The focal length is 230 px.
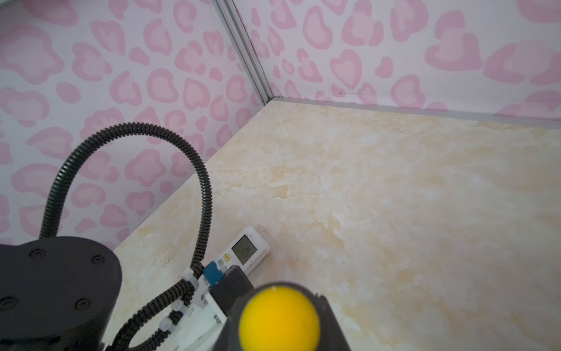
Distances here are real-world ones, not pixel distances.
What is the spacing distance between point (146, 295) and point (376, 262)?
34.9cm

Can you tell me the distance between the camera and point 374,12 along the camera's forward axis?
361 mm

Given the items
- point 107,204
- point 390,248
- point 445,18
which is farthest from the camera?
point 107,204

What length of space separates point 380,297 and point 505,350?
91 millimetres

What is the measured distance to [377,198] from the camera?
30.2 cm

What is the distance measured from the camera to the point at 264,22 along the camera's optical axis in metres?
0.532

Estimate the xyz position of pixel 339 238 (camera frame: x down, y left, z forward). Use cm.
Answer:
(7.6, -7.5, 28.5)

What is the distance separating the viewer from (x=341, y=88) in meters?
0.501

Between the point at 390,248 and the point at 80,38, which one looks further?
the point at 80,38

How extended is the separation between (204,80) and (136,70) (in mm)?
151

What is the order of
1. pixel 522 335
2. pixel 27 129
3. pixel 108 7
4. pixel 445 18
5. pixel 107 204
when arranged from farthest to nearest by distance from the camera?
pixel 107 204 → pixel 108 7 → pixel 27 129 → pixel 445 18 → pixel 522 335

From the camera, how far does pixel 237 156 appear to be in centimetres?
51.7

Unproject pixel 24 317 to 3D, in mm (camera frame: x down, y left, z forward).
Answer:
(57, 110, 94)

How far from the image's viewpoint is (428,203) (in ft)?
0.883

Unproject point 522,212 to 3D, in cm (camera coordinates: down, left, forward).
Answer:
(3.4, -24.1, 22.5)

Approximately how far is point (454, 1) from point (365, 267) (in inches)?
12.79

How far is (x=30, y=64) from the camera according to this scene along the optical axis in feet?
1.314

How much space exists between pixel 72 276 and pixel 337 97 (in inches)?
20.42

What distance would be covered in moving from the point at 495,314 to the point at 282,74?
22.88 inches

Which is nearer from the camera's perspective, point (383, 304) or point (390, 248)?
point (383, 304)

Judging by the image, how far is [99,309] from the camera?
110 millimetres

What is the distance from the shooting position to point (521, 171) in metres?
0.251
